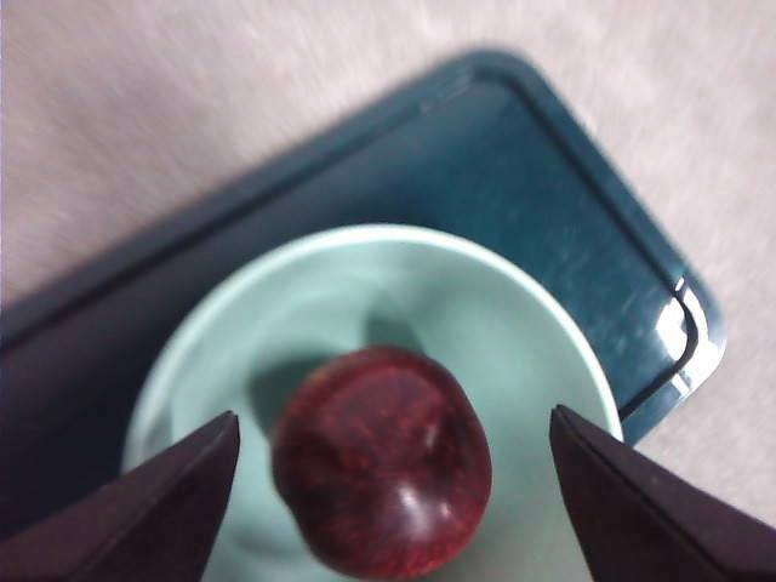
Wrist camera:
Question: In a straight line, how far is the plum from the fingertips in millimeters? Just the number.
Answer: 15

